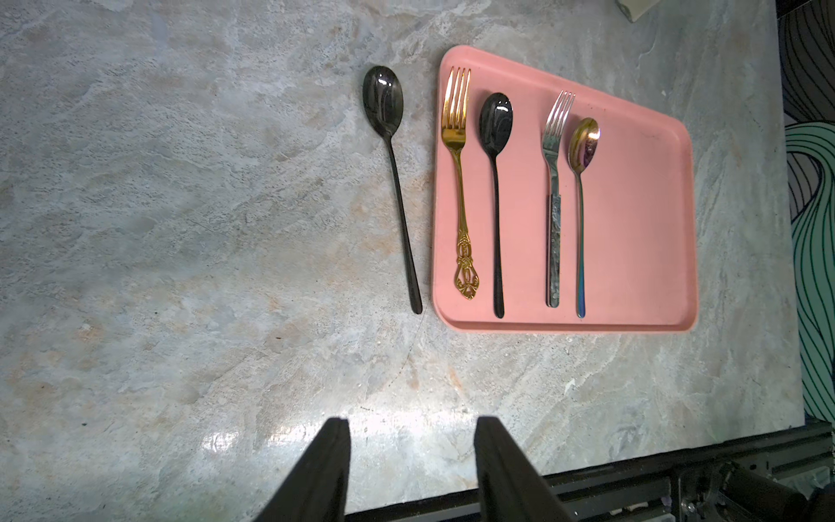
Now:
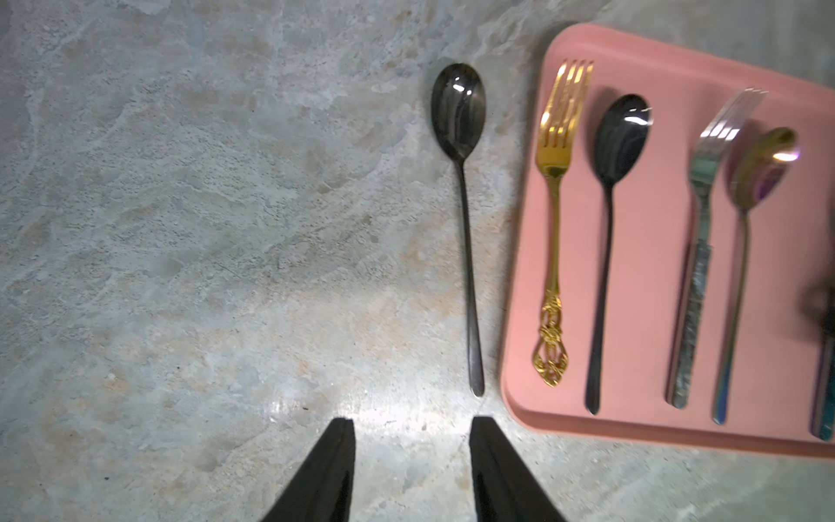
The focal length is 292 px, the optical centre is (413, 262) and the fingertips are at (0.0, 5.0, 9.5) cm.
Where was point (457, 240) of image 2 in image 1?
[391, 196]
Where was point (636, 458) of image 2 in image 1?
[533, 349]
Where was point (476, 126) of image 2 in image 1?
[397, 112]
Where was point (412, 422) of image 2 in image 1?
[369, 340]
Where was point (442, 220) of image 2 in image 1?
[378, 182]
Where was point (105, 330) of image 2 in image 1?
[78, 284]
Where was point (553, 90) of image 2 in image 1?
[448, 89]
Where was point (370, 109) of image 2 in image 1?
[315, 98]
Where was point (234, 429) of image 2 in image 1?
[213, 362]
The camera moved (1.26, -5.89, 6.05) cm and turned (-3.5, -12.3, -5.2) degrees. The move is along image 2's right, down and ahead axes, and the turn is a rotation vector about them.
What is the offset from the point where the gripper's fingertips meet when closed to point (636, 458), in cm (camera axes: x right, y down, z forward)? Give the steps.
In image 1: (533, 349)
Lens distortion: small
Corrected for the turn = (533, 349) rotated by (3.5, 12.3, 5.2) degrees = (602, 353)
Parallax in y = 353 - 458 = -105 px
Pixels from centre = 353 - 262 = 91 px
Depth = (focal length × move down - pixels from centre × move ahead) / parallax = (292 × (-5.89) - 91 × 6.05) / (-105) = (-1719.88 - 550.55) / (-105) = -2270.43 / (-105) = 21.6 cm
Right of the camera ≈ 16.6 cm
Down from the camera ≈ 13.6 cm
From the fingertips = (right, down, depth) - fingertips = (16.6, 13.6, 21.6) - (0.0, 5.0, 9.5) = (16.6, 8.6, 12.1) cm
Between the fingers? no
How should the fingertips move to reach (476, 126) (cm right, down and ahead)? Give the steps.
In image 1: (397, 112)
Lens distortion: small, but non-square pixels can throw off triangulation
Estimated depth ≈ 19.6 cm
Right of the camera ≈ 4.3 cm
Down from the camera ≈ -8.6 cm
From the fingertips = (right, down, depth) - fingertips = (4.3, -8.6, 19.6) - (0.0, 5.0, 9.5) = (4.3, -13.6, 10.1) cm
Between the fingers? no
